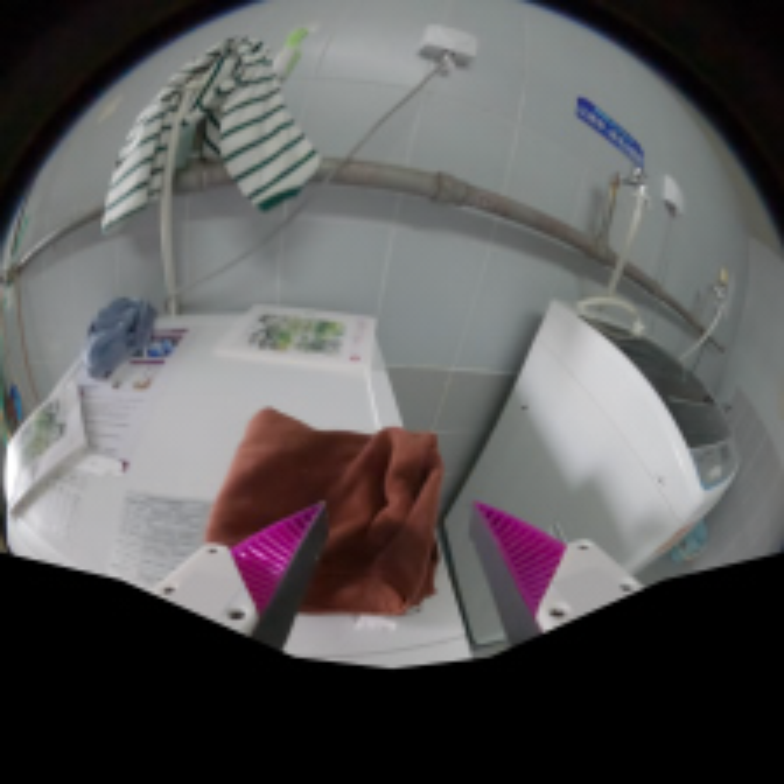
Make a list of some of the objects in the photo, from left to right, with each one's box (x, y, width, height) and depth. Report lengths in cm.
grey pipe: [0, 158, 707, 174]; 30.0 cm
white washing machine: [7, 315, 465, 353]; 27.3 cm
brown cloth: [206, 410, 238, 206]; 24.0 cm
white picture box: [217, 304, 157, 64]; 45.1 cm
white washing machine: [444, 301, 294, 343]; 40.2 cm
white hose: [578, 298, 66, 38]; 56.3 cm

